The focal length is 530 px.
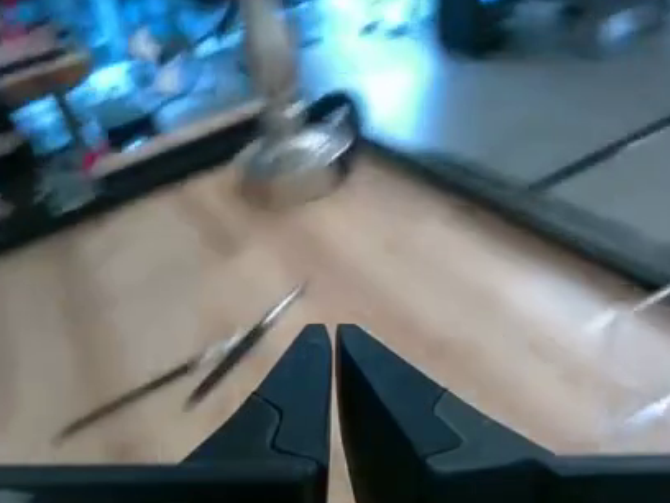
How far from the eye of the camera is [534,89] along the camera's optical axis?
110.00 inches

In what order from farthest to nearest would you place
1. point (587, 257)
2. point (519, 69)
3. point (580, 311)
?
point (519, 69)
point (587, 257)
point (580, 311)

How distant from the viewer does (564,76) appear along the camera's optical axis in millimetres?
2862

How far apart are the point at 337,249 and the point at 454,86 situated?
2.779m

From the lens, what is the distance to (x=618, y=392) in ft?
1.020

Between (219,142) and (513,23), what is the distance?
126.60 inches

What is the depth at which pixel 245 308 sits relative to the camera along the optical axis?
42.3 cm

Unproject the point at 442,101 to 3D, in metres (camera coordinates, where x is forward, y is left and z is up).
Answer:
(2.873, -0.557, 0.790)

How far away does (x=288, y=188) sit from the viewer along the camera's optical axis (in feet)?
1.798

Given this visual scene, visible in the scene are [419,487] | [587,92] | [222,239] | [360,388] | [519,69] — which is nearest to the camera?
[419,487]

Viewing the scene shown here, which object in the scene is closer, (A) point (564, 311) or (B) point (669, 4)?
(A) point (564, 311)

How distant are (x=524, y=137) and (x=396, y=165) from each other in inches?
78.73

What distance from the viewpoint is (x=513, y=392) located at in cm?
32.1

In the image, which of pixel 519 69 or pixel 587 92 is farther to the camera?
pixel 519 69

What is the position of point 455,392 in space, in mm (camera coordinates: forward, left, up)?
(327, -72, -85)

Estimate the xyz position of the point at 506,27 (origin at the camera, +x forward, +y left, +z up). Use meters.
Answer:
(3.344, -1.033, 1.361)

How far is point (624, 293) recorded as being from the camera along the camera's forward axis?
375 mm

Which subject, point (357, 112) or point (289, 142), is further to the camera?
point (357, 112)

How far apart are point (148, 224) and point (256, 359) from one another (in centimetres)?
26.5

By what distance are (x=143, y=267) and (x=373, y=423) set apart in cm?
46.2

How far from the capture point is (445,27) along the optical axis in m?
3.438

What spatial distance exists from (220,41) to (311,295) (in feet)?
13.518

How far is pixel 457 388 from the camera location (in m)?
0.329
